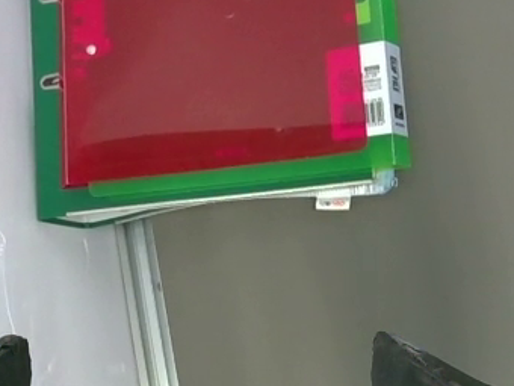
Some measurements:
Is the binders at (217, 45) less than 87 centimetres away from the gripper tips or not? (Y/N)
Y

